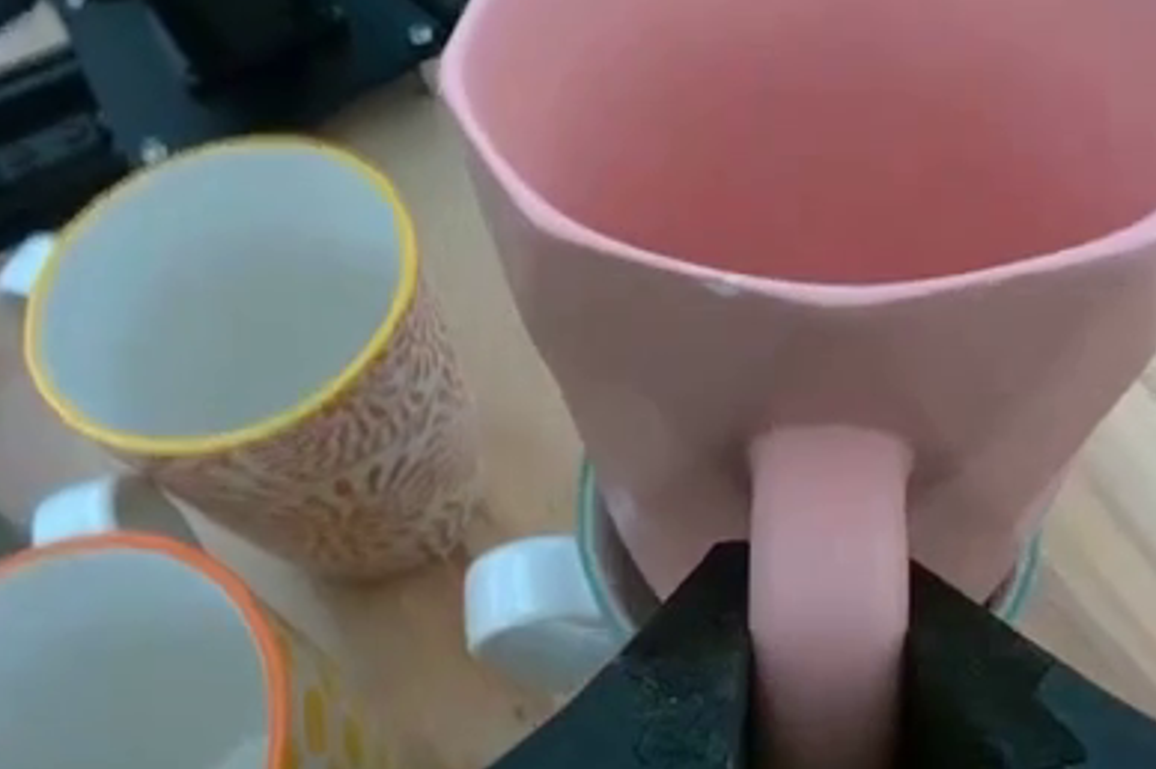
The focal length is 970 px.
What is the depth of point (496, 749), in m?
0.26
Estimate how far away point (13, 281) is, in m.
0.22
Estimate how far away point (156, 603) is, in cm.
17.7
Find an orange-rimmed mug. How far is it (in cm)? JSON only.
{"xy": [102, 663], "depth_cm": 17.7}
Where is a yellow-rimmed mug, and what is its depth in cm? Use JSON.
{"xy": [239, 359], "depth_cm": 20.8}
